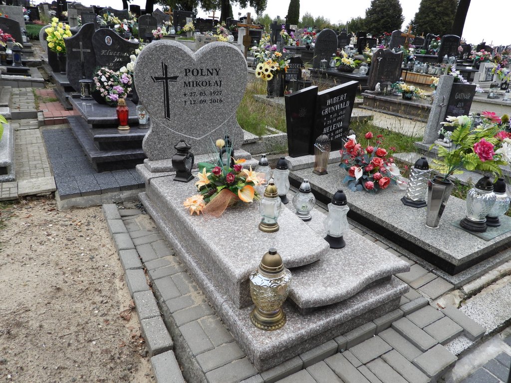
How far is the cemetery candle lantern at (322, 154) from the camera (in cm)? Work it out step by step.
Endpoints: (322, 134), (321, 175)
Real size ≈ 36.8 cm
Apparent size = √((322 - 321)² + (175 - 134)²) = 41 px
Focal length ≈ 350 px
Distance = focal length · real size / apparent size = 350 · 36.8 / 41 = 314.1 cm
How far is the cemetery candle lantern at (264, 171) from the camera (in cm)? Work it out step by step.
Endpoints: (263, 154), (264, 185)
Real size ≈ 24.8 cm
Apparent size = √((264 - 263)² + (185 - 154)²) = 31 px
Distance = focal length · real size / apparent size = 350 · 24.8 / 31 = 280.0 cm
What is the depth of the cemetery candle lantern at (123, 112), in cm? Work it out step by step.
Endpoints: (121, 97), (123, 130)
Real size ≈ 33.2 cm
Apparent size = √((123 - 121)² + (130 - 97)²) = 33 px
Distance = focal length · real size / apparent size = 350 · 33.2 / 33 = 352.1 cm
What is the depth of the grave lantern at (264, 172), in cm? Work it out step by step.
Endpoints: (263, 154), (264, 186)
Real size ≈ 25.5 cm
Apparent size = √((264 - 263)² + (186 - 154)²) = 32 px
Distance = focal length · real size / apparent size = 350 · 25.5 / 32 = 278.9 cm
